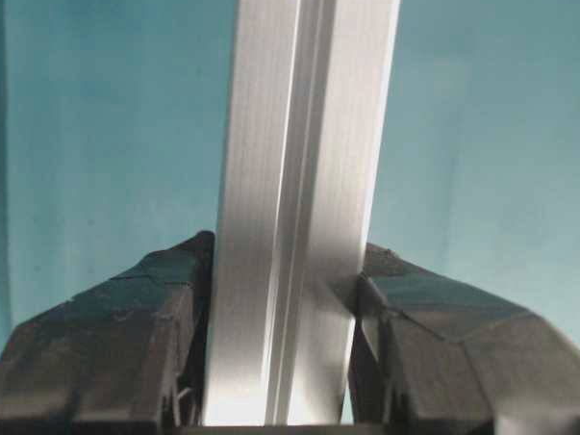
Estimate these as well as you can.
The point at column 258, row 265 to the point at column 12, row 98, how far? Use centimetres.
roughly 38.2 centimetres
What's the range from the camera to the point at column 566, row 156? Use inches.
Approximately 18.7 inches.
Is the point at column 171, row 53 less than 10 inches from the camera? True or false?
False.
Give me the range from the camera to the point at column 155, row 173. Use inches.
About 18.0 inches.
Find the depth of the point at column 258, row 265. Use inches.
Estimated at 4.8 inches.
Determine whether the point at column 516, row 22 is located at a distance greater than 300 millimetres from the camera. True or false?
True.
